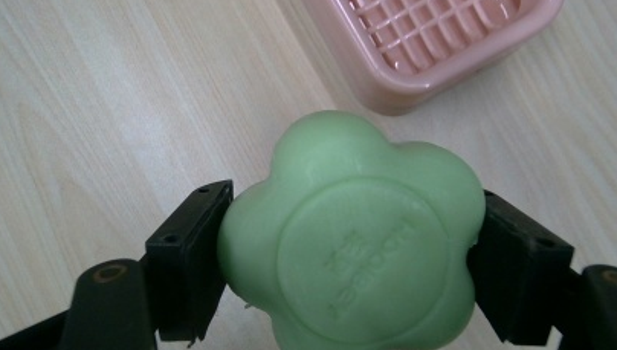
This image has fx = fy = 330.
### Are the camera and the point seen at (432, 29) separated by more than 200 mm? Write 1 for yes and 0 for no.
0

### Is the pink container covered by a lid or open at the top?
The pink container is open at the top, with its grid-patterned inside showing.

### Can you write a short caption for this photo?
A robot gripper holds a green flower-shaped soap above a wood-grain table beside a pink dish.

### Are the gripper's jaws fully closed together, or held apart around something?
The jaws are held apart, gripping an object between them.

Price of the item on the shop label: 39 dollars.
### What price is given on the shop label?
The price given is 39 dollars.

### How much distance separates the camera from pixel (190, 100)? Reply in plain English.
Maybe 163 mm.

